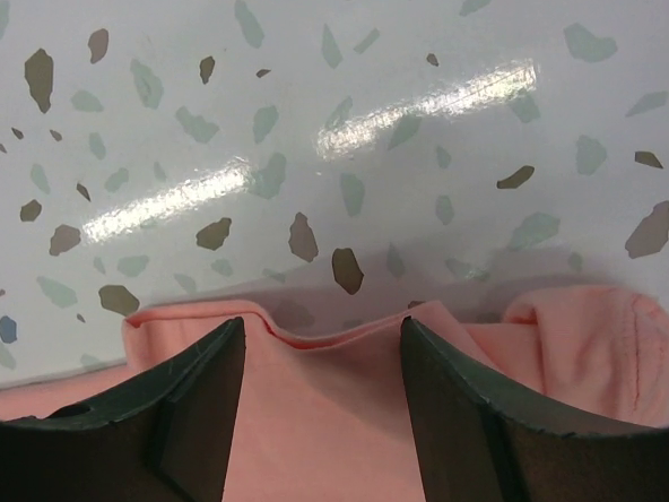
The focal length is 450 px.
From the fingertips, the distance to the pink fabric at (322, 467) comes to 3.2 in.
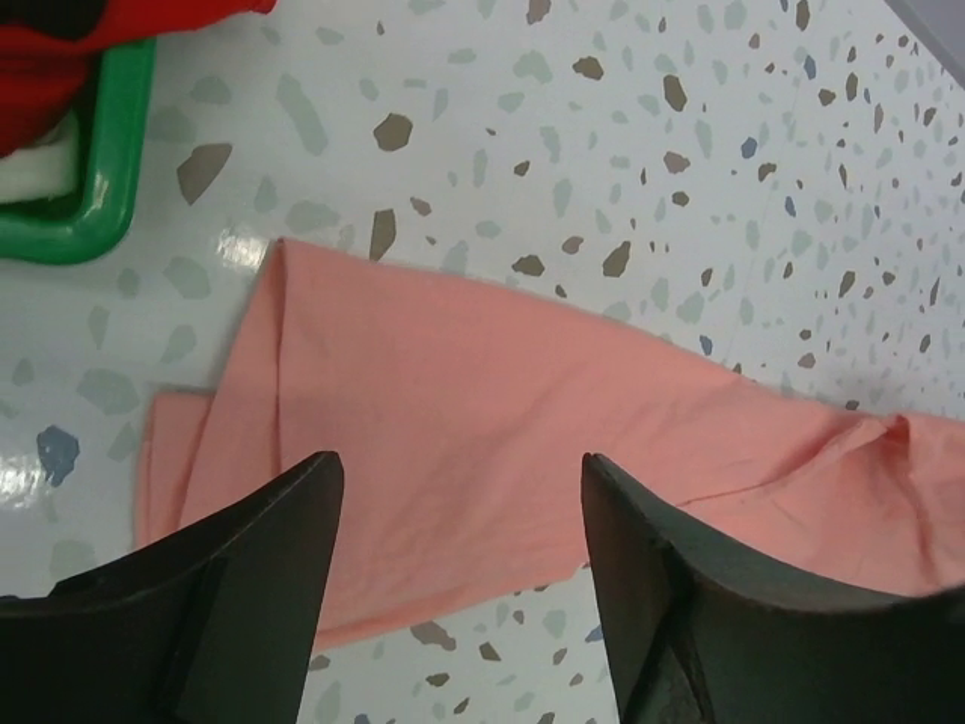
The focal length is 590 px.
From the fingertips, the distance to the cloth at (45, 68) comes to 6.1 in.
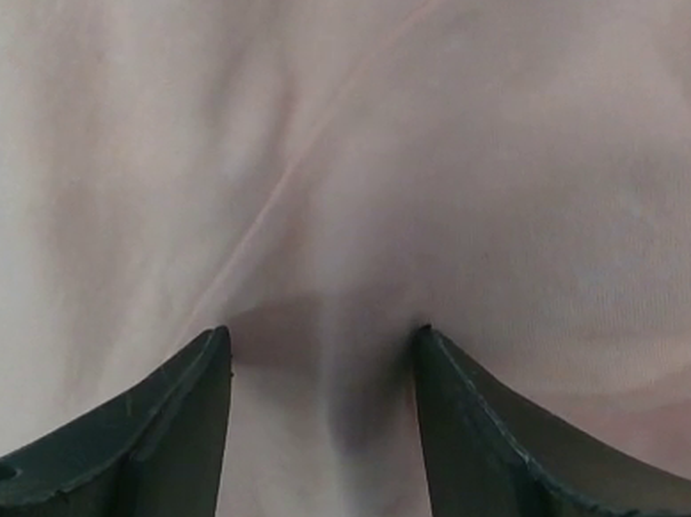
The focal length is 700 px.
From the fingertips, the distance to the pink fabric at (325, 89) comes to 2.1 in.
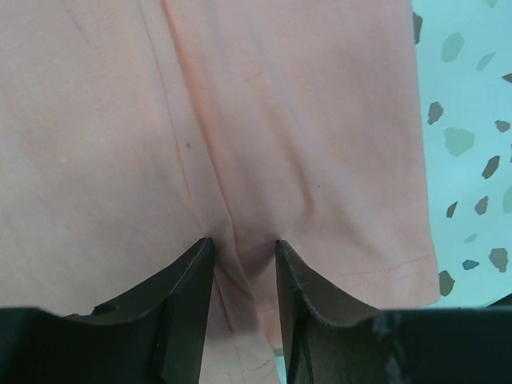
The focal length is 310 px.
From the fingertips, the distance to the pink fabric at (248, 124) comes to 2.2 in.
